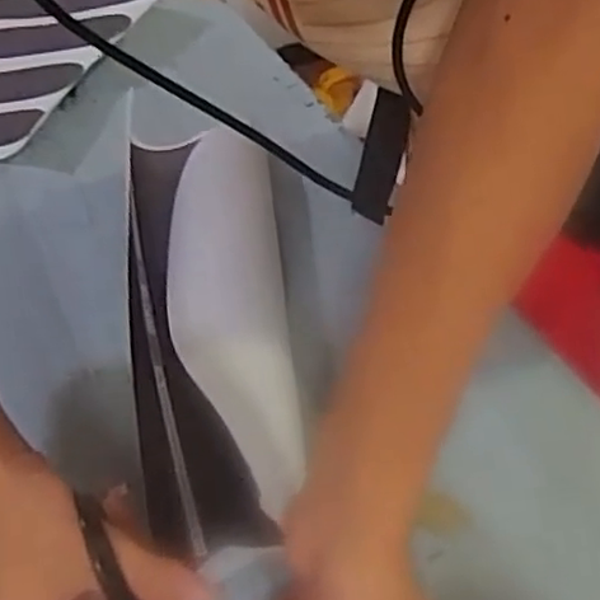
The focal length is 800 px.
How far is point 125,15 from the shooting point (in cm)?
80.9

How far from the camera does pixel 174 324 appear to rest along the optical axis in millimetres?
501

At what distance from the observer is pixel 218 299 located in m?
0.497

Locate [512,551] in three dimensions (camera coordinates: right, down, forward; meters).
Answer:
(0.115, 0.134, 0.418)

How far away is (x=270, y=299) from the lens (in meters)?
0.499

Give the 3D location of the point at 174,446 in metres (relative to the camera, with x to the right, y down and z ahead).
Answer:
(-0.070, 0.086, 0.486)

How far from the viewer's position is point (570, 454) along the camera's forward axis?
0.449 meters

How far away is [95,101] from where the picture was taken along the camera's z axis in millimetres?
794

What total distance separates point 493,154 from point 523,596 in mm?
238

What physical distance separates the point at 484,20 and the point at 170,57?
591 mm

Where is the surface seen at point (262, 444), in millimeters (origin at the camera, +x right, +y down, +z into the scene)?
(-16, 72, 411)

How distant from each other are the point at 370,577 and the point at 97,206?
0.432 meters

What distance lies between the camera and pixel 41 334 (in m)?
0.562

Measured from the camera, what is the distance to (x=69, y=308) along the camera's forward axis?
0.585m

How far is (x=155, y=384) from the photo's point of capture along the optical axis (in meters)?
0.506

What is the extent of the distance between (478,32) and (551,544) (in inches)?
10.57

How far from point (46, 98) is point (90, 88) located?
0.058m

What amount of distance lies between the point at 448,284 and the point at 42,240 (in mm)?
416
